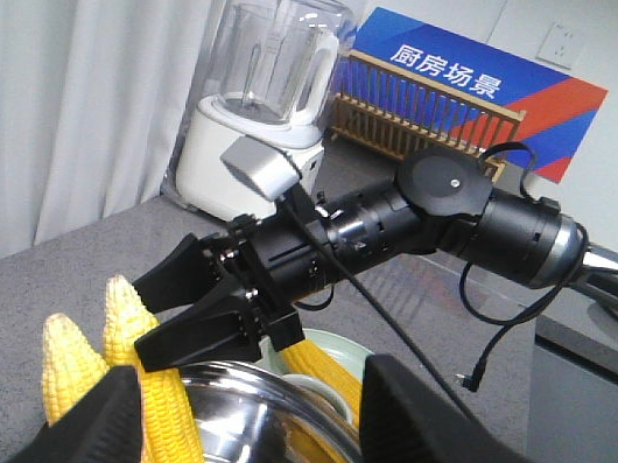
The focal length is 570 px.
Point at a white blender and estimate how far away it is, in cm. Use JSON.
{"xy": [276, 48], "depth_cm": 85.7}
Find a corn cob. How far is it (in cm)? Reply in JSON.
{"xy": [173, 436], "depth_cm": 37.4}
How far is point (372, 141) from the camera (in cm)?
147.5
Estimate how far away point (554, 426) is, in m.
1.03
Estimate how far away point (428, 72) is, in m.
1.39
